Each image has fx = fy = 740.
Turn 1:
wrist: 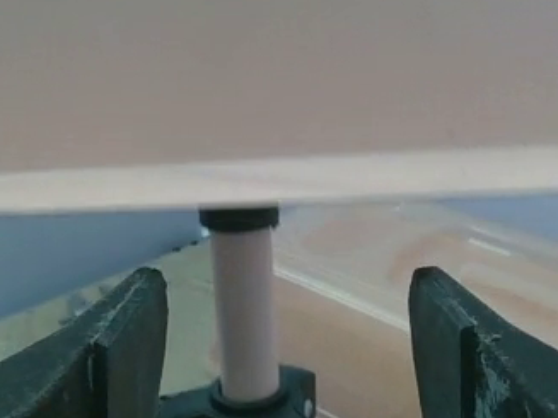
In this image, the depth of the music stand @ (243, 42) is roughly 18.1 centimeters.
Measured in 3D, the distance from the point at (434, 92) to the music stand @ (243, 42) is 4.8 centimeters.
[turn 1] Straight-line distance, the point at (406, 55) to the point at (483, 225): 46.7 centimeters.
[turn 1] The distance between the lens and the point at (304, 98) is 18.2 centimeters.
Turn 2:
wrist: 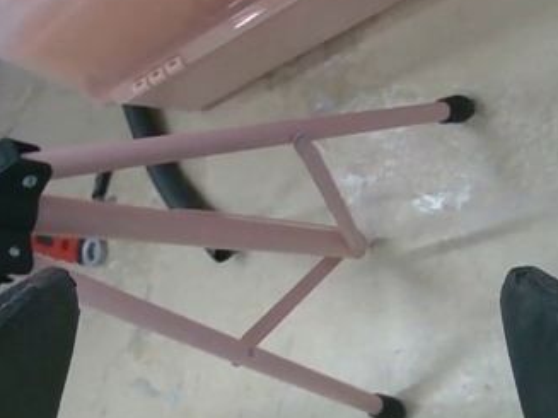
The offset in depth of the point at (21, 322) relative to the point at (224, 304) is -52.9 centimeters.
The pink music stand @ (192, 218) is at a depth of 43.0 centimeters.
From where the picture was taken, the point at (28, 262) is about 33.8 centimeters away.
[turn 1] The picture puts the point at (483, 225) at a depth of 62.1 centimeters.
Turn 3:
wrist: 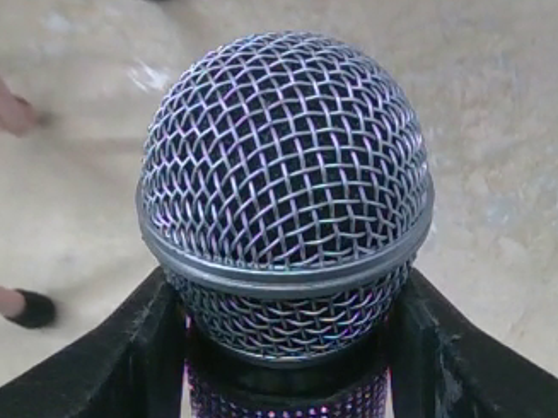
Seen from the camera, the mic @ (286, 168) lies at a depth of 10.9 centimeters.
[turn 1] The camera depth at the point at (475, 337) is 10.3 centimeters.
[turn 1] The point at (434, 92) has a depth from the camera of 18.0 centimeters.
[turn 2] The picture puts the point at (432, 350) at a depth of 51.2 centimeters.
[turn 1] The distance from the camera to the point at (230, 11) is 18.1 centimeters.
